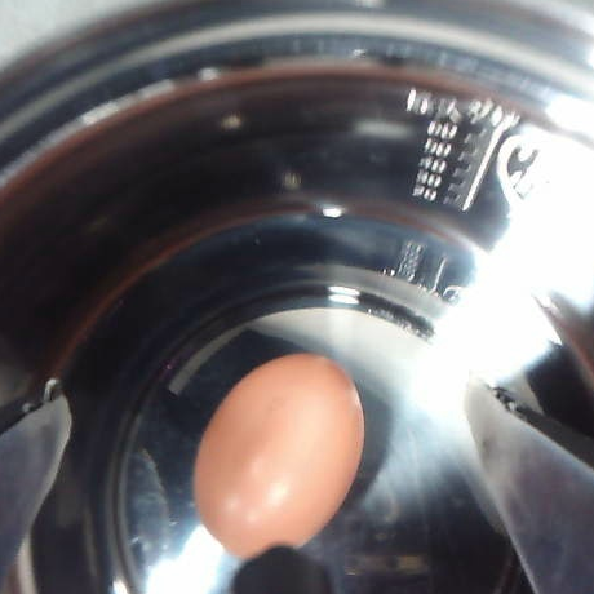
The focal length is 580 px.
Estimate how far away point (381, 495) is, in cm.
20.3
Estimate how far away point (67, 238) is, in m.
0.169
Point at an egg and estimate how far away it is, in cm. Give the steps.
Location: (279, 451)
Endpoints: (223, 545), (336, 364)
Apparent size = sqrt((336 - 223)^2 + (545 - 364)^2) = 213 px
Real size ≈ 5.7 cm
Distance from the camera = focal length * real size / apparent size = 580 * 5.7 / 213 = 15.5 cm
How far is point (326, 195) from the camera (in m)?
0.192
